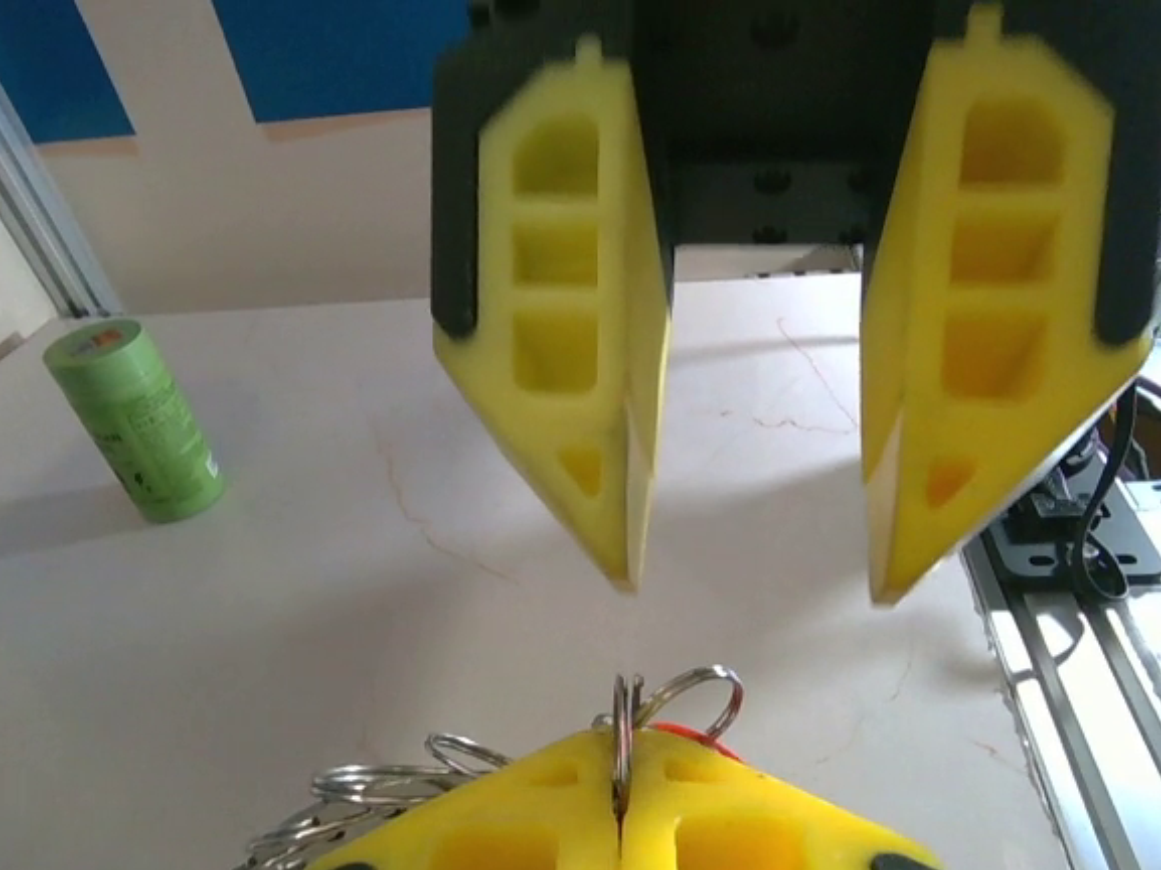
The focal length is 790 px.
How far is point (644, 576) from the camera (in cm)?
38.6
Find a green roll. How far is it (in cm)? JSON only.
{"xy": [115, 381], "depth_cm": 40.0}
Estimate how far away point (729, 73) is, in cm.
11.7
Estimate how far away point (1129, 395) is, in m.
0.355
